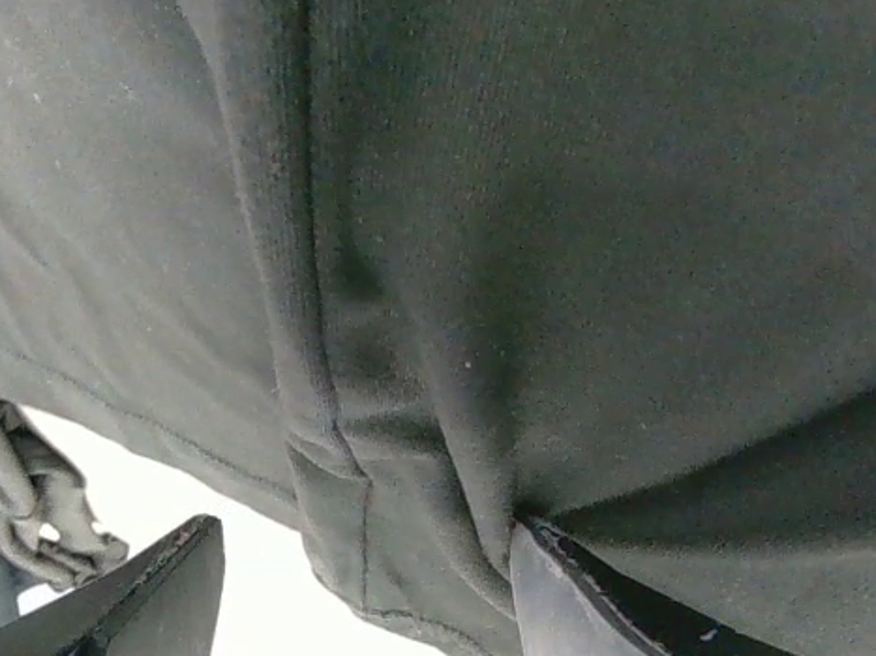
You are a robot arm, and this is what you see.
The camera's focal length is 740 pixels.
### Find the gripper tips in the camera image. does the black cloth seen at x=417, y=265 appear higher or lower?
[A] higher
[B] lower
A

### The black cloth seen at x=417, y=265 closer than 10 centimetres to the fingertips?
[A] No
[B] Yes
B

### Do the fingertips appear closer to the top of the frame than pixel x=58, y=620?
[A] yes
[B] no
A

